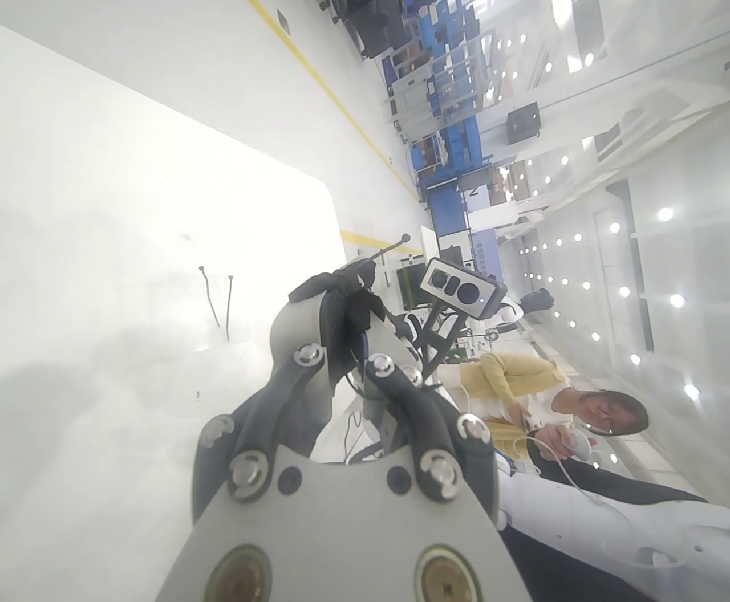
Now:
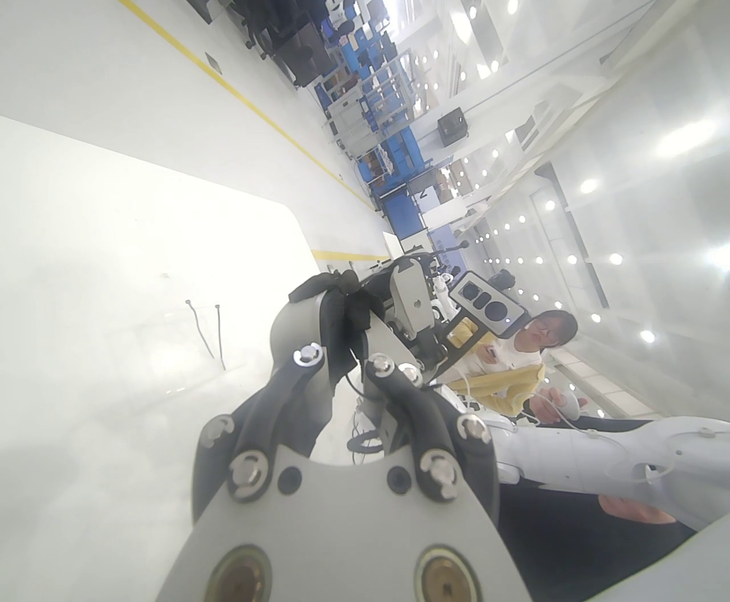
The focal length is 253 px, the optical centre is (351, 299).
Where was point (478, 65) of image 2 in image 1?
[569, 57]
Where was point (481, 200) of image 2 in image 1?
[536, 209]
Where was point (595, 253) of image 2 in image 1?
[653, 289]
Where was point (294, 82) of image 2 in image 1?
[362, 52]
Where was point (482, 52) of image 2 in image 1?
[578, 41]
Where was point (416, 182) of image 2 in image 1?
[469, 178]
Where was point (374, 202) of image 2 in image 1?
[420, 192]
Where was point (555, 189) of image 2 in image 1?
[624, 211]
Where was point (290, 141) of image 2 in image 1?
[345, 115]
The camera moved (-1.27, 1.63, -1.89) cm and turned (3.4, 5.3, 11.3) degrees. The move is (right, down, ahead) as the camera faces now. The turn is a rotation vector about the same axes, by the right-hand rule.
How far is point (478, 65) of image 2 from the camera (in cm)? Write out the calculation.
Match in image 1: (569, 57)
Lens distortion: small
Without the rotation = (569, 57) rotated by (-3.4, -5.3, -11.3) degrees = (478, 66)
Disparity in y = 66 - 65 = 1 px, too small to triangulate
Depth ~ 621.2 cm
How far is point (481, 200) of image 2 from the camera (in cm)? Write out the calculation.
Match in image 1: (536, 209)
Lens distortion: small
Without the rotation = (536, 209) rotated by (-3.4, -5.3, -11.3) degrees = (481, 201)
Disparity in y = 201 - 200 = 1 px, too small to triangulate
Depth ~ 842.0 cm
